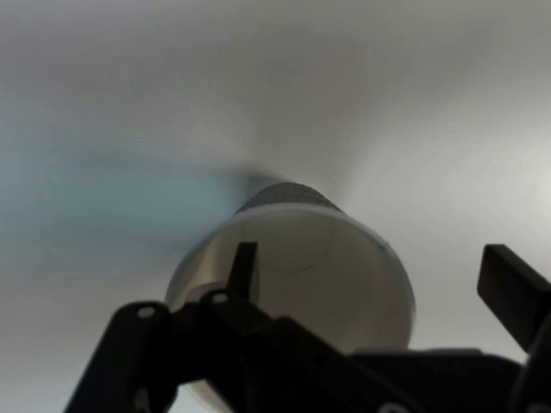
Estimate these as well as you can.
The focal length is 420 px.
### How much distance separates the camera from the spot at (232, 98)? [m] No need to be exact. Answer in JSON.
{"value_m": 0.26}

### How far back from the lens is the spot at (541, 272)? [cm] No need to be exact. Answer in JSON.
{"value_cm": 28}

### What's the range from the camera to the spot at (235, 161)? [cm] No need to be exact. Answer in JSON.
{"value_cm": 27}

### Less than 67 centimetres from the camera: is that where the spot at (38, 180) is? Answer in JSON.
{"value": true}

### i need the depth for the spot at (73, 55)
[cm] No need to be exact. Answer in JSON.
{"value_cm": 26}

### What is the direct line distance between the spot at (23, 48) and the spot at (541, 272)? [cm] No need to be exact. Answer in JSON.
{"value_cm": 36}

